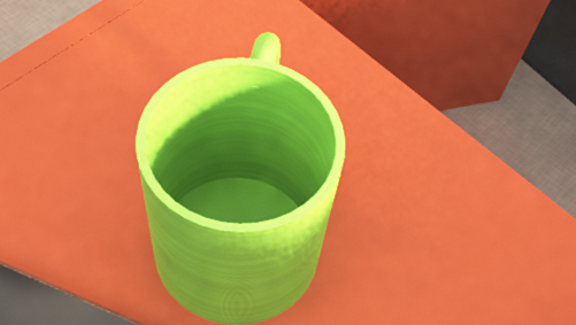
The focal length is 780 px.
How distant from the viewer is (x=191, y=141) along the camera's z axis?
0.317 meters

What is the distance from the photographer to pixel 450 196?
0.362 m

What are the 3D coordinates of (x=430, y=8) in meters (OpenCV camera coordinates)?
(0.097, -0.105, 0.544)

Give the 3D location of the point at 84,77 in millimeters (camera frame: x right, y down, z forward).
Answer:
(-101, -42, 384)

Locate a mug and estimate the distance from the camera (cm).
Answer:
[239, 173], 35.2 cm

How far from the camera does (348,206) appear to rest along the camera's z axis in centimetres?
35.5

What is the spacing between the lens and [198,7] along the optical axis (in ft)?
1.357

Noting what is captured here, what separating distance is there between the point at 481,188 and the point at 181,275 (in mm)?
151

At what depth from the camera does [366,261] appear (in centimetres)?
34.1

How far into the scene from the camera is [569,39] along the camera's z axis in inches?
24.65

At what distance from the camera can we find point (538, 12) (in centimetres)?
58.1

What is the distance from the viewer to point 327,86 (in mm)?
391
